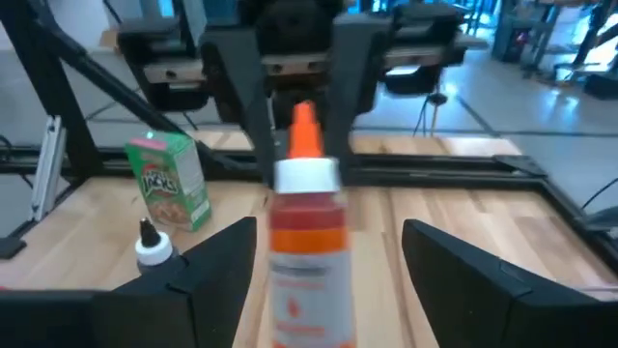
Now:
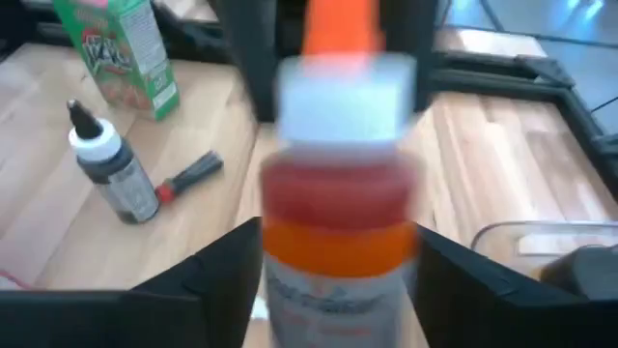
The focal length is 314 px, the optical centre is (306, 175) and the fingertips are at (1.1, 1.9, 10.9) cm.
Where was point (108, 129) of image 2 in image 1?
[164, 238]
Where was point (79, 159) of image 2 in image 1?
[139, 262]
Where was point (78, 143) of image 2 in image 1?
[142, 250]
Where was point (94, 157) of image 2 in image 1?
[152, 260]
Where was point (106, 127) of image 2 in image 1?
[163, 236]
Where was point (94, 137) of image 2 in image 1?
[154, 245]
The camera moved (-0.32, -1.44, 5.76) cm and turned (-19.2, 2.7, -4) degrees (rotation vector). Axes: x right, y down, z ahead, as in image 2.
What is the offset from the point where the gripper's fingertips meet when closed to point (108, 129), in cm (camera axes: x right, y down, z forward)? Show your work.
Match in image 1: (164, 238)
Lens distortion: small
Without the rotation = (164, 238) rotated by (19.2, -2.7, 4) degrees = (146, 121)
Disparity in x = 146 - 108 = 38 px
Pixels from centre = 146 - 306 = -160 px
Depth = (focal length * move right - pixels from centre * move ahead) / disparity = (314 * (-0.32) - (-160) * 5.76) / 38 = (-100.48 - (-921.6)) / 38 = 821.12 / 38 = 21.6 cm
Right of the camera: about -13.8 cm
Down from the camera: about -3.3 cm
Offset = (right, down, depth) - fingertips = (-13.8, -3.3, 21.6) - (1.1, 1.9, 10.9) = (-14.9, -5.2, 10.7) cm
Between the fingers? no
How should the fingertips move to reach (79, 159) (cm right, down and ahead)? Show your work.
Match in image 1: (139, 262)
Lens distortion: small
Without the rotation = (139, 262) rotated by (19.2, -2.7, 4) degrees = (123, 143)
Disparity in x = 123 - 79 = 44 px
Pixels from centre = 123 - 306 = -183 px
Depth = (focal length * move right - pixels from centre * move ahead) / disparity = (314 * (-0.32) - (-183) * 5.76) / 44 = (-100.48 - (-1054.08)) / 44 = 953.6 / 44 = 21.7 cm
Right of the camera: about -15.9 cm
Down from the camera: about -1.2 cm
Offset = (right, down, depth) - fingertips = (-15.9, -1.2, 21.7) - (1.1, 1.9, 10.9) = (-17.0, -3.1, 10.8) cm
Between the fingers? no
